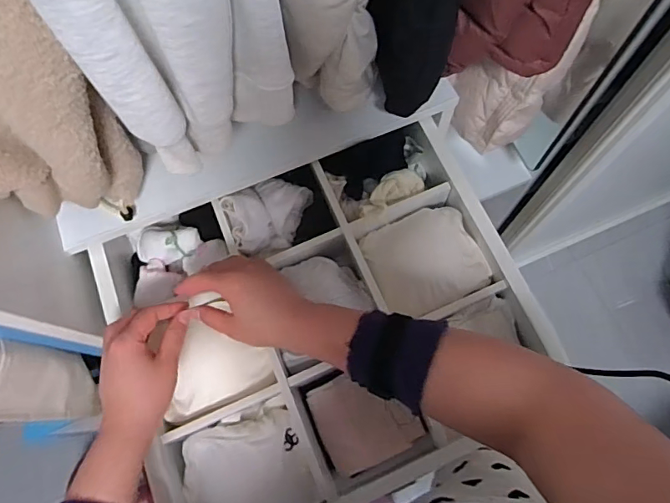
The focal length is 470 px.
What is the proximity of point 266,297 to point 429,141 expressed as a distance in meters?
0.30

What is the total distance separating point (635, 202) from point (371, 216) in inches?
54.90

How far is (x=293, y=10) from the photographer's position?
363 mm

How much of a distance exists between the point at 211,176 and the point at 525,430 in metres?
0.46

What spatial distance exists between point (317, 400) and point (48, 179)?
1.200 ft

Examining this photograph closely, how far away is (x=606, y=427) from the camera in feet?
1.01

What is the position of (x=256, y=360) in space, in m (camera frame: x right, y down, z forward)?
(-0.087, 0.122, 0.539)

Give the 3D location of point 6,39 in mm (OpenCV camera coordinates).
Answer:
(-188, -122, 277)

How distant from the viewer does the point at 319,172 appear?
597 millimetres

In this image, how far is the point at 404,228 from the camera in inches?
22.69

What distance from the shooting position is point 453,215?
0.58 meters

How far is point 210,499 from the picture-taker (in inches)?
20.06

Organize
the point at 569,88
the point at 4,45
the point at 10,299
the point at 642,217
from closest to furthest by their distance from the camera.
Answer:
1. the point at 4,45
2. the point at 10,299
3. the point at 569,88
4. the point at 642,217

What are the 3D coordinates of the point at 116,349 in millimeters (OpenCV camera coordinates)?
(-200, 90, 445)

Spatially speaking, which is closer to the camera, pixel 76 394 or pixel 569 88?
pixel 76 394

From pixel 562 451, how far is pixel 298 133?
0.44 m

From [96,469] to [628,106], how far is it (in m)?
0.80

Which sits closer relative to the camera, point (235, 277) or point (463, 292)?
point (235, 277)

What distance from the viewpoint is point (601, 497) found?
28.4 cm

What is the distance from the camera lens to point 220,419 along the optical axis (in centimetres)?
53.9

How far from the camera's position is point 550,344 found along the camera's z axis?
50.9 cm

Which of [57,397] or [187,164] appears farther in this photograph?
[57,397]

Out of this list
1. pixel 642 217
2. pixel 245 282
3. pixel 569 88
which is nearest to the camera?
pixel 245 282
